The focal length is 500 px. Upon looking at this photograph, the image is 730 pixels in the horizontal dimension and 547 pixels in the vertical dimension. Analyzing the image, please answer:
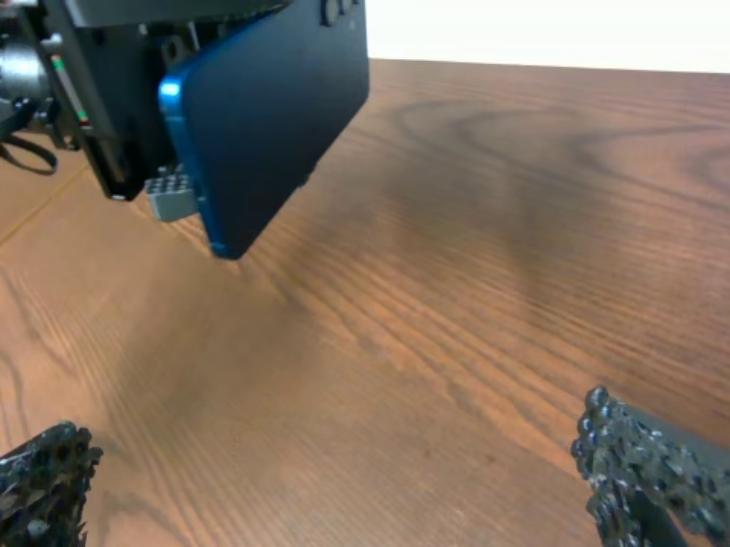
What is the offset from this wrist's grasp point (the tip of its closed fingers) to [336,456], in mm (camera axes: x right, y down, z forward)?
(-9, 87, 233)

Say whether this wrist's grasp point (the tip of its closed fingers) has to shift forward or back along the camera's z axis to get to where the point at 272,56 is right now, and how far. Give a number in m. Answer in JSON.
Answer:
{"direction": "forward", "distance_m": 0.086}

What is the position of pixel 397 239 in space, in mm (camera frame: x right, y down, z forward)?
(27, -30, 433)

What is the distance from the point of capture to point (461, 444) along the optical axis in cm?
30.6

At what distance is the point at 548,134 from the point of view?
44.9cm

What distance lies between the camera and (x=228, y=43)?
0.513ft

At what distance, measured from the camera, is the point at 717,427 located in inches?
10.63

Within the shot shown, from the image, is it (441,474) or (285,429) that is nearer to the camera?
(441,474)

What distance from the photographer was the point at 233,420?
0.373 meters

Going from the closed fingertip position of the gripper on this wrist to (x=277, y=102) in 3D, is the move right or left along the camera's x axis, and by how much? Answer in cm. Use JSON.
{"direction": "left", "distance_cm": 2.4}

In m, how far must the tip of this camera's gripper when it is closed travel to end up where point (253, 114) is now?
0.127

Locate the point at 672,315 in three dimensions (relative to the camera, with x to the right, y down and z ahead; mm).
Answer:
(183, 25, 313)

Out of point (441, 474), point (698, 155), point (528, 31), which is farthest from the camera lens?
point (528, 31)

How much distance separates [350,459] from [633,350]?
0.606 ft

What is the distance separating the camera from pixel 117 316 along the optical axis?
507 millimetres

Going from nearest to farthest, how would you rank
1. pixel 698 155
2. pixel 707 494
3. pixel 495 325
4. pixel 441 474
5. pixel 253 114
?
pixel 707 494 → pixel 253 114 → pixel 441 474 → pixel 495 325 → pixel 698 155

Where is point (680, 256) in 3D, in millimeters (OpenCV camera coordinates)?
(200, -11, 335)

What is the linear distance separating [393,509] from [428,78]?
463 millimetres

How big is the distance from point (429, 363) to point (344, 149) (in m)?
0.290

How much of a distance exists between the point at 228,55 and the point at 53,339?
1.648 ft

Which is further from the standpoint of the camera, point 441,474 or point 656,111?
point 656,111

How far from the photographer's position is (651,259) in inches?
13.43

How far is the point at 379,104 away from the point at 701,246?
1.188 ft

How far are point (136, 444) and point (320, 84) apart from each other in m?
0.331

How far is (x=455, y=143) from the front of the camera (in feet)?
1.592

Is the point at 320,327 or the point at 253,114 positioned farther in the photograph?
the point at 320,327

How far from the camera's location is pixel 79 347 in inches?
19.60
